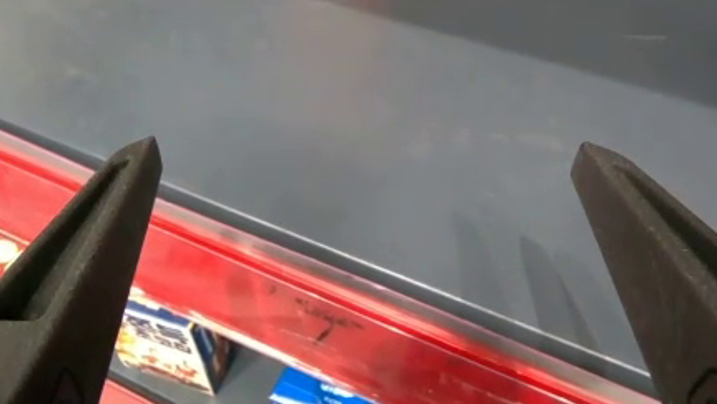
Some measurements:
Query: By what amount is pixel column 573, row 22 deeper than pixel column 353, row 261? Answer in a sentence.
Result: Pixel column 573, row 22 is farther by 7.6 centimetres.
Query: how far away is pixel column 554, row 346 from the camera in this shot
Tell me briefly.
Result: Roughly 16.3 centimetres.
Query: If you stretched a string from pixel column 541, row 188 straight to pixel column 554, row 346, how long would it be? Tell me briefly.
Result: Straight line: 5.7 centimetres.
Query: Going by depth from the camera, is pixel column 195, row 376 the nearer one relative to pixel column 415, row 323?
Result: No.
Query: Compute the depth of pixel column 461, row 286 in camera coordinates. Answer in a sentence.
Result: I'd estimate 17.2 centimetres.
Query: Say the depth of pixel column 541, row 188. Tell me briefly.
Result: Depth: 19.6 centimetres.
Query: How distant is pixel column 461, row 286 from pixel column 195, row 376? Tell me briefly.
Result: Estimated: 36.7 centimetres.
